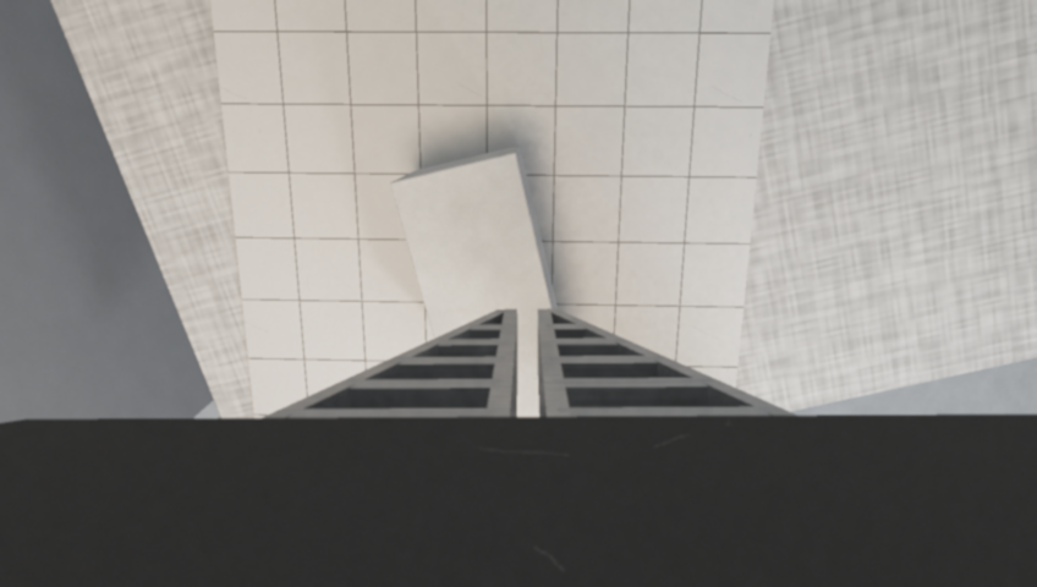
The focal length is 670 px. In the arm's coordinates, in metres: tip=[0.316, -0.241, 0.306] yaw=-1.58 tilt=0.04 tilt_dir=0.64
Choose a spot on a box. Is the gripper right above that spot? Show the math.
Box: pixel (477, 245)
Where the gripper would land: (537, 182)
Gap right in the image ≈ -0.035 m
Gap up in the image ≈ -0.028 m
Image right, in the arm's axes = (cos(yaw), sin(yaw)) = (cos(-1.58), sin(-1.58)) = (-0.009, -1.000)
Image up, in the arm's axes = (-sin(yaw), cos(yaw)) = (1.000, -0.009)
Move = gap right · image right + gap up · image up = -0.035 · (-0.009, -1.000) + (-0.028) · (1.000, -0.009) = (-0.028, 0.035) m
New position = tip + move = (0.316, -0.241) + (-0.028, 0.035) = (0.288, -0.206) m
Distance to move = √((-0.028)² + 0.035²) = 0.045 m
Lined up (within 0.02 m)? 0.045 ≥ 0.02, so no
